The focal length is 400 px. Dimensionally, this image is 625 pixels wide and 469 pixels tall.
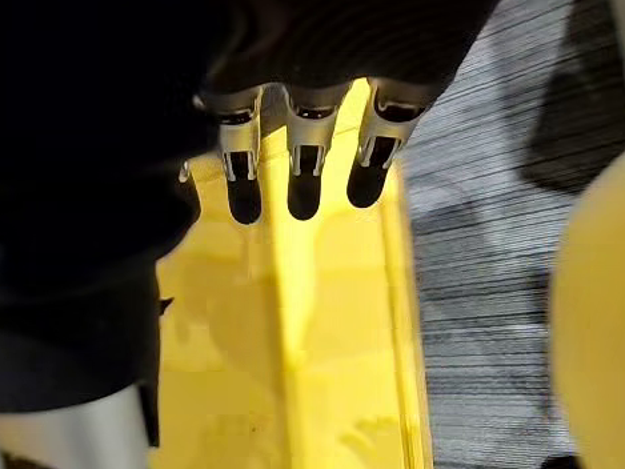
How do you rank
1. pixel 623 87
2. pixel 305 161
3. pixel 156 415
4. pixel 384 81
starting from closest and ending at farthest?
pixel 156 415 → pixel 384 81 → pixel 305 161 → pixel 623 87

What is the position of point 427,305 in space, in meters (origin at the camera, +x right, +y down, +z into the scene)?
(0.164, 0.104, 0.587)

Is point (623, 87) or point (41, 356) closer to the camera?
point (41, 356)

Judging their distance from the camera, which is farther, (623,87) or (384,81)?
(623,87)

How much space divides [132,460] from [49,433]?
17 millimetres

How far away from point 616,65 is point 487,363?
1.256 ft

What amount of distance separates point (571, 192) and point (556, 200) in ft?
0.06

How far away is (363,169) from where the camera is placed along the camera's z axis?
0.502 feet

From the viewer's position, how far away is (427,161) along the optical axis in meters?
0.60

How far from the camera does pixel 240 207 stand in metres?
0.17

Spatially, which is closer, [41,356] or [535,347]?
[41,356]

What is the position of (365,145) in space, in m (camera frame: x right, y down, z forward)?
(0.018, -0.030, 0.145)

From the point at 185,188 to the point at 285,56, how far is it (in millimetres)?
27

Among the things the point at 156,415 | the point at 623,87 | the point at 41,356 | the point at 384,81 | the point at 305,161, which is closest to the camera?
the point at 41,356

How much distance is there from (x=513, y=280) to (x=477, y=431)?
21.3 centimetres

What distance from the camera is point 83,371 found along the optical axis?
57 mm

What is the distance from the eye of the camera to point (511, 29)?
56.4 centimetres

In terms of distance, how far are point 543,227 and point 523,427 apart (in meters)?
0.26

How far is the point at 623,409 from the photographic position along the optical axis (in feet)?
0.48

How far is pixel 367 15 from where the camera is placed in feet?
0.22

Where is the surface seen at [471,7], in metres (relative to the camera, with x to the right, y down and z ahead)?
(0.025, -0.036, 0.071)

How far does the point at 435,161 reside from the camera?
59.6 cm

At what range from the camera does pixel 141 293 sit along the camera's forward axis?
62mm
